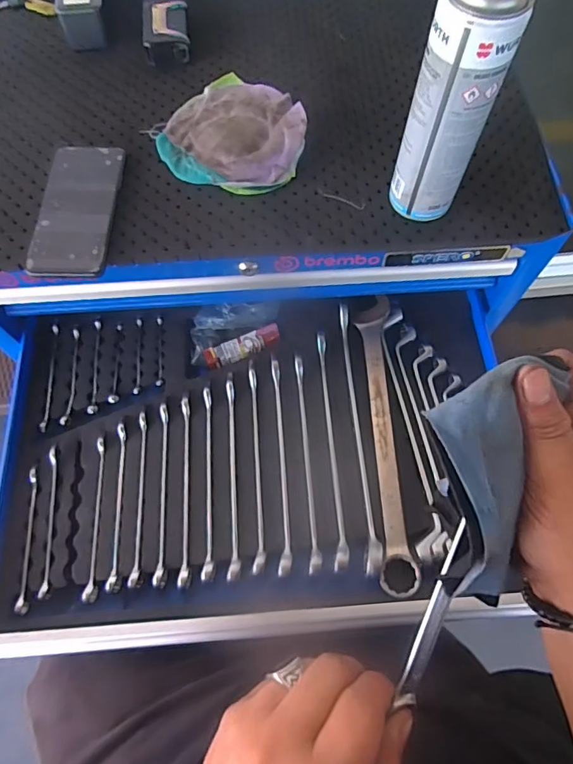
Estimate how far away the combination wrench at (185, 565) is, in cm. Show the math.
Opposite edges: (184, 396), (184, 588)
Actual span parallel to the image plane ~ 21.9 cm
Span in the image = 588 - 396 = 192 px
Focal length ~ 480 px
Depth = focal length * actual span / span in the image = 480 * 21.9 / 192 = 54.8 cm
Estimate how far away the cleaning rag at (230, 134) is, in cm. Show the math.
Opposite edges: (153, 137), (306, 137)
Actual span parallel to the image plane ~ 16.7 cm
Span in the image = 306 - 153 = 153 px
Depth = focal length * actual span / span in the image = 480 * 16.7 / 153 = 52.4 cm
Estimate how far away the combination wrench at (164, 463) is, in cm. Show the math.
Opposite edges: (166, 404), (159, 587)
Actual span parallel to the image plane ~ 20.9 cm
Span in the image = sqrt((166 - 159)**2 + (587 - 404)**2) = 183 px
Depth = focal length * actual span / span in the image = 480 * 20.9 / 183 = 54.8 cm
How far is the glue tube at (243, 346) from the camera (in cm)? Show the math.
Opposite edges: (197, 362), (279, 331)
Actual span parallel to the image plane ~ 11.3 cm
Span in the image = sqrt((279 - 197)**2 + (362 - 331)**2) = 88 px
Depth = focal length * actual span / span in the image = 480 * 11.3 / 88 = 61.6 cm
